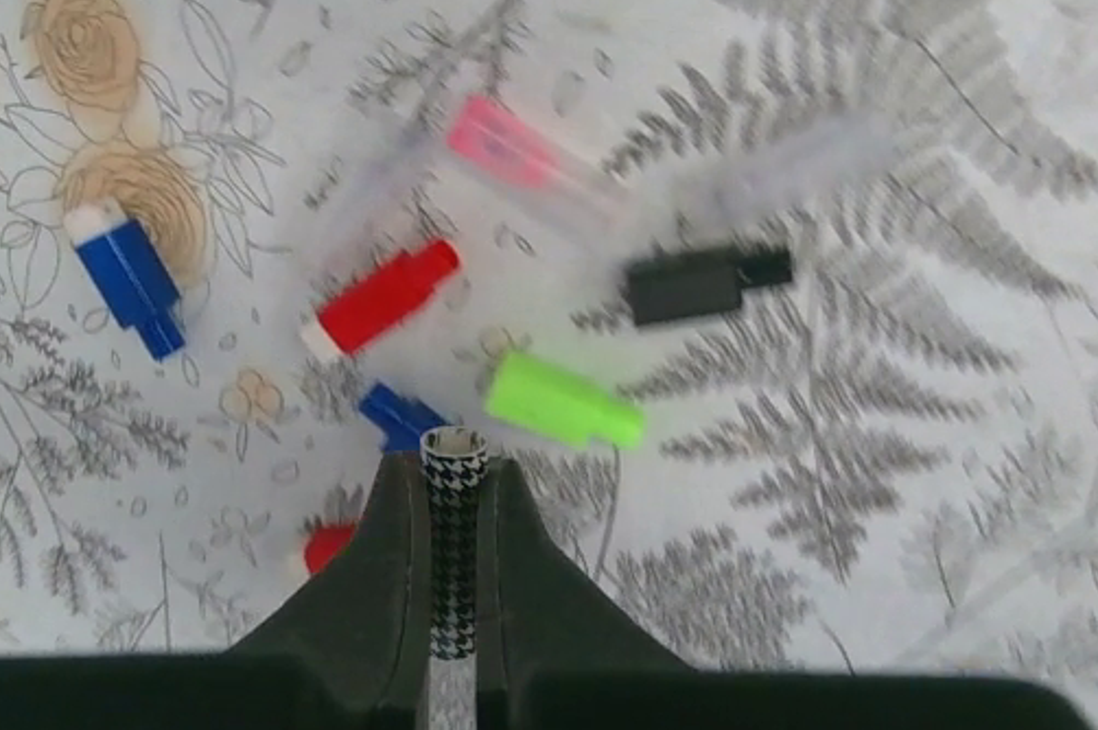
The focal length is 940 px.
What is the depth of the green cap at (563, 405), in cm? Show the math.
Physical size ≈ 3.5 cm
Edge pixels: (495, 380), (642, 434)
Apparent size = √((642 - 495)² + (434 - 380)²) = 157 px
Distance = focal length · physical size / apparent size = 940 · 3.5 / 157 = 21.0 cm
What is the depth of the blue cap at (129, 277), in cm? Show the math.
Physical size ≈ 3.9 cm
Edge pixels: (88, 205), (173, 351)
Apparent size = √((173 - 88)² + (351 - 205)²) = 169 px
Distance = focal length · physical size / apparent size = 940 · 3.9 / 169 = 21.7 cm
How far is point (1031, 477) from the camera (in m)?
0.203
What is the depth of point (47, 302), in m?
0.243
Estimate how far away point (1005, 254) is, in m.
0.186
